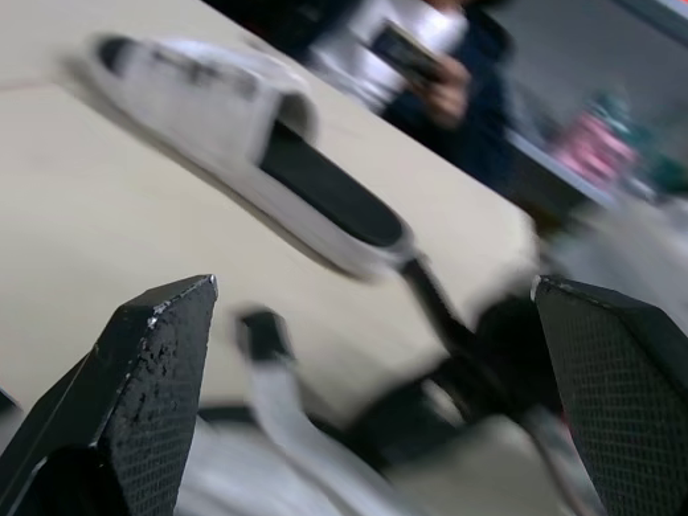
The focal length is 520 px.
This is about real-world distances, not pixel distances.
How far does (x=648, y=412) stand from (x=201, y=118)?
313 mm

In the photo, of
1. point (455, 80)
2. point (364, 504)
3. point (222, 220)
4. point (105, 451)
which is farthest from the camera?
point (455, 80)

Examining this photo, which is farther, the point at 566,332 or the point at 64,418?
the point at 566,332

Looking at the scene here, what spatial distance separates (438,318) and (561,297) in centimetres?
12.1

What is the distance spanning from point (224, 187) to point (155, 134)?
0.192 ft

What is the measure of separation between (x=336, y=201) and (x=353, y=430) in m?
0.173

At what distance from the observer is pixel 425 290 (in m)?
0.220

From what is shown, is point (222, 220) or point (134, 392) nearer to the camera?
point (134, 392)

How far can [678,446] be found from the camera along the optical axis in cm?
6.4

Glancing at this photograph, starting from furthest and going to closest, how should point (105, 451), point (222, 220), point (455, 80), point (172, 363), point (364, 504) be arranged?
point (455, 80) > point (222, 220) > point (364, 504) > point (172, 363) > point (105, 451)

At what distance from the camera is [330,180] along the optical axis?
14.82 inches

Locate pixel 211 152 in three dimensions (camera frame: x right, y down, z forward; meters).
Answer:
(-0.086, -0.069, 0.336)

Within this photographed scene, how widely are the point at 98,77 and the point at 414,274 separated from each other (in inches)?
10.60

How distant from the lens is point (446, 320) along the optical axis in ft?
0.708

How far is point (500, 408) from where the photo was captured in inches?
8.09

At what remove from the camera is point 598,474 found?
0.268 feet

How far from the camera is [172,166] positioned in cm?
33.4

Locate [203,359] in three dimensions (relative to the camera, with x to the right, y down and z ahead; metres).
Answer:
(-0.027, 0.019, 0.098)

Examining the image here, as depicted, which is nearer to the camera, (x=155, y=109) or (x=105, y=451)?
(x=105, y=451)

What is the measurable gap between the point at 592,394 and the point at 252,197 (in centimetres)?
28.4

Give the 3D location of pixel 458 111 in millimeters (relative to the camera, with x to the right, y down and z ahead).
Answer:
(220, -282, 1006)

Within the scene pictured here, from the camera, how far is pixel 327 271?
33.5 cm

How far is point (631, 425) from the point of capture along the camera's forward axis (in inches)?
2.88
